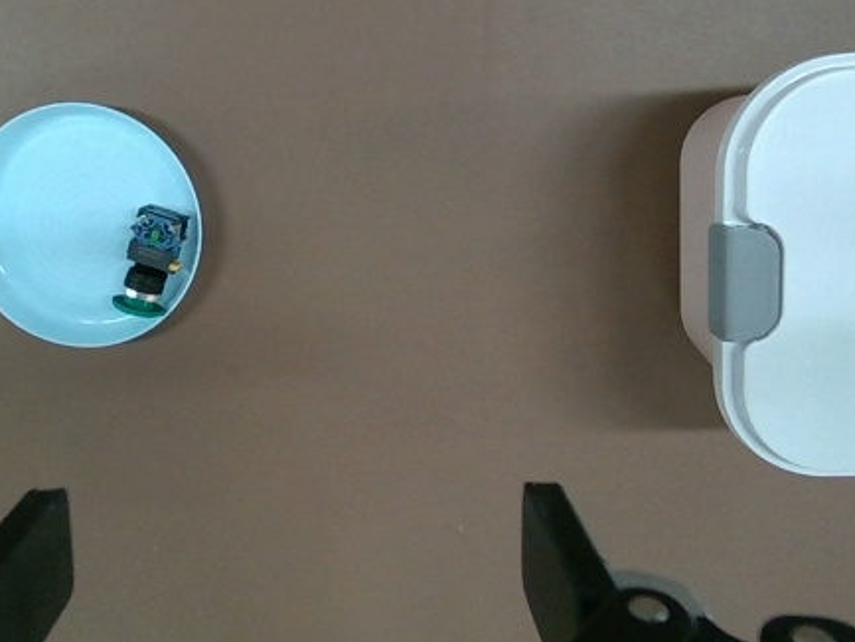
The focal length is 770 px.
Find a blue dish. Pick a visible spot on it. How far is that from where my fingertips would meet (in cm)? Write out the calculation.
Where the fingertips would meet: at (301, 499), depth ~ 16.4 cm
Blue dish: at (8, 224), depth ~ 58.0 cm
Forward = object depth - fingertip depth = 58.0 - 16.4 = 41.6 cm
Right of the fingertips ~ -24.9 cm
Down from the fingertips ~ -5.2 cm
Distance = sqrt(forward**2 + right**2 + down**2) = sqrt(41.6**2 + (-24.9)**2 + (-5.2)**2) = 48.8 cm
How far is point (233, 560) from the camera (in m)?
0.62
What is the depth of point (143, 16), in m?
0.55
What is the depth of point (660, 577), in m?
0.60
